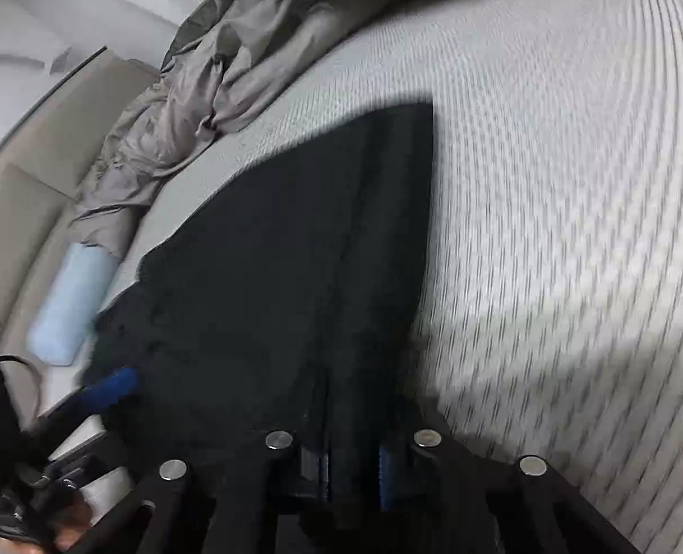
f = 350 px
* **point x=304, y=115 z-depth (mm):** 372
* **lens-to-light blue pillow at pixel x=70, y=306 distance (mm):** 669
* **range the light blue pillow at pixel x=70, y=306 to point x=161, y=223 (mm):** 386
